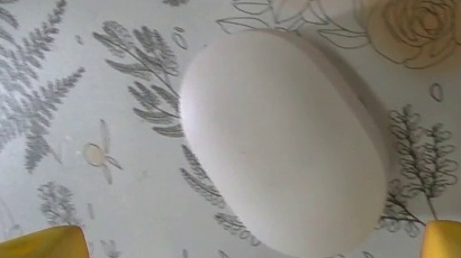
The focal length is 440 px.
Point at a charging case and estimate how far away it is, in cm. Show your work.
Position in the image: (286, 146)
Opposite edges: (208, 48), (365, 236)
Size in pixels = √((365 - 208)² + (236 - 48)²) = 245 px
True size ≈ 6.4 cm
Distance from the camera = focal length × true size / size in pixels = 440 × 6.4 / 245 = 11.5 cm
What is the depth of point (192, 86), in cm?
12.1
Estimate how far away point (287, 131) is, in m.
0.112
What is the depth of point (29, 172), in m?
0.167
